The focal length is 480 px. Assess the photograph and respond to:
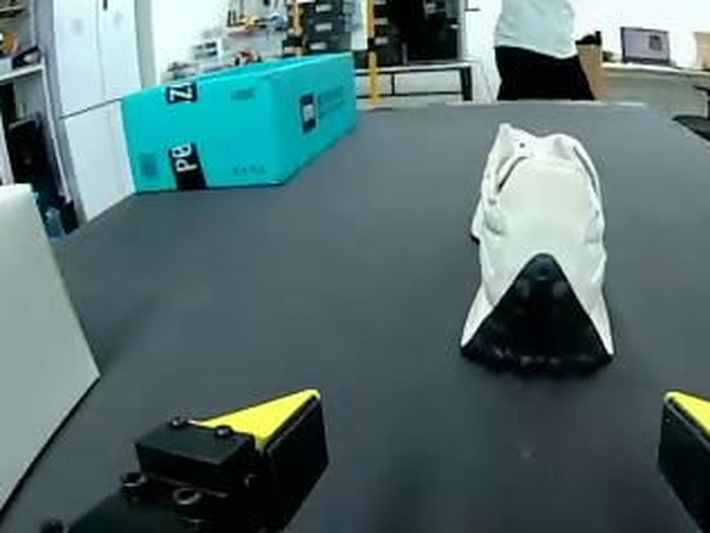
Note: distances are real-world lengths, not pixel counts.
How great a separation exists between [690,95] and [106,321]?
363.0 cm

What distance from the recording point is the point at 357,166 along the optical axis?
693 millimetres

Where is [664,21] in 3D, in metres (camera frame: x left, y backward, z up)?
(-2.095, -2.486, 1.759)

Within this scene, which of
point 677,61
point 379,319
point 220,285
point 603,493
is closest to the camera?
point 603,493

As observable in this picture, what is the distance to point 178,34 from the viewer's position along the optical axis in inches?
132.13

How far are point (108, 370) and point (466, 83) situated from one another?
3021 millimetres

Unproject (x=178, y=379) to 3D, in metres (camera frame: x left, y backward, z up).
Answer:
(0.124, -0.301, -0.076)

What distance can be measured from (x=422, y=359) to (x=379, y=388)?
36 mm

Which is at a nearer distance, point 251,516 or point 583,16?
point 251,516

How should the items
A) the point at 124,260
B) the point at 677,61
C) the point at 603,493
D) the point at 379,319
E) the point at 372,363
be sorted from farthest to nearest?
the point at 677,61
the point at 124,260
the point at 379,319
the point at 372,363
the point at 603,493

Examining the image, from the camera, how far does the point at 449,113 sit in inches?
40.22

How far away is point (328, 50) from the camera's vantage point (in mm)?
2908

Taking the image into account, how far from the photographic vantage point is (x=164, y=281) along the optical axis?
1.433ft

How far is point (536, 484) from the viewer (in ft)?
0.63

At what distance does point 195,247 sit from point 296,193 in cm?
16.6

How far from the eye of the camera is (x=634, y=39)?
247.0 cm

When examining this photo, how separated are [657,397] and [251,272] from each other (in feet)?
1.12

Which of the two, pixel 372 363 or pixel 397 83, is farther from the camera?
pixel 397 83

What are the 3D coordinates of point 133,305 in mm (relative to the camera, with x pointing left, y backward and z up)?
(207, -401, -39)

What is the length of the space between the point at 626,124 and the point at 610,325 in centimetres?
71.0

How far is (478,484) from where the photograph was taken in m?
0.20

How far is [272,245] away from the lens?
47.6cm

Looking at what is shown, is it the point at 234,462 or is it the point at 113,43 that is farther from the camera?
the point at 113,43
